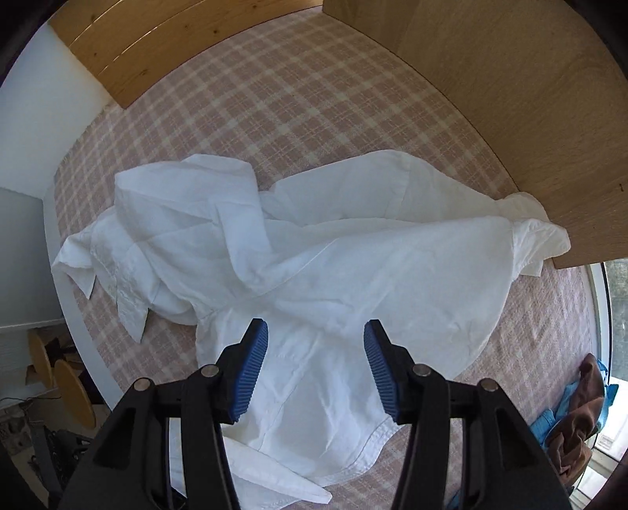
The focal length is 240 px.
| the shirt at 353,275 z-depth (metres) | 0.20 |
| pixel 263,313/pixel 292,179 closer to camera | pixel 263,313 |
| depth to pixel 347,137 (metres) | 0.26 |
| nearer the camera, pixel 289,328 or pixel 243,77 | pixel 289,328 |
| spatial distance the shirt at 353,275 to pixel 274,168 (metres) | 0.15 |
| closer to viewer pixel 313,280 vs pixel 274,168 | pixel 313,280 |
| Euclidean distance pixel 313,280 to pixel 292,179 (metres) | 0.12 |
